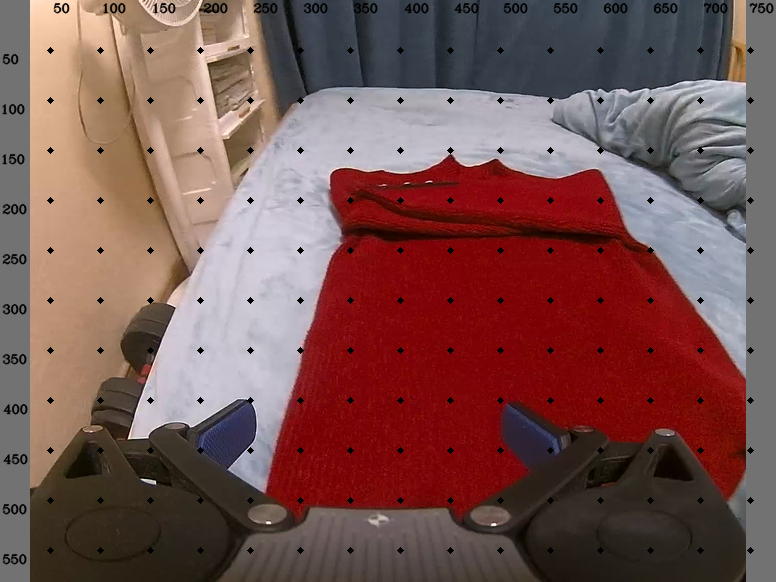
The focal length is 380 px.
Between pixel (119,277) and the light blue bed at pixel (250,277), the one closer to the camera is the light blue bed at pixel (250,277).
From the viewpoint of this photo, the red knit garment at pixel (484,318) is 37.3cm away.
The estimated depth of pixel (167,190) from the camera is 81.3cm.
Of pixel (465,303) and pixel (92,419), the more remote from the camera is pixel (92,419).
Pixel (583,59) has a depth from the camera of 114.4cm.
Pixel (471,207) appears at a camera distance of 49.8cm.
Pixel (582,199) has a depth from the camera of 54.2cm.
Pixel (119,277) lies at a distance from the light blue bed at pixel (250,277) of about 64.6cm.
